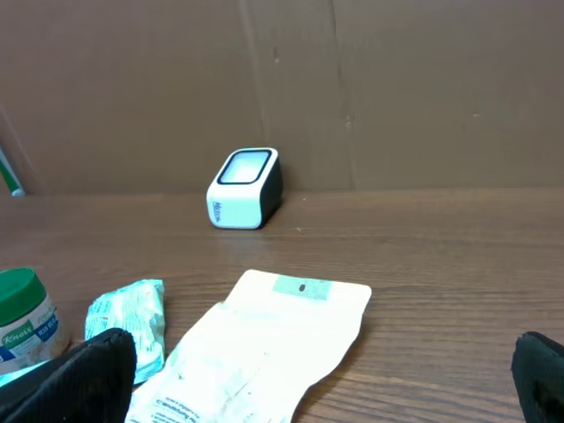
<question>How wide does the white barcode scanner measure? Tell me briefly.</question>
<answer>The real-world width of the white barcode scanner is close to 0.113 m.</answer>
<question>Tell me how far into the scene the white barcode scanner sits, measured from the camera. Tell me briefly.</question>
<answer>The white barcode scanner lies at roughly 0.547 m from the camera.</answer>
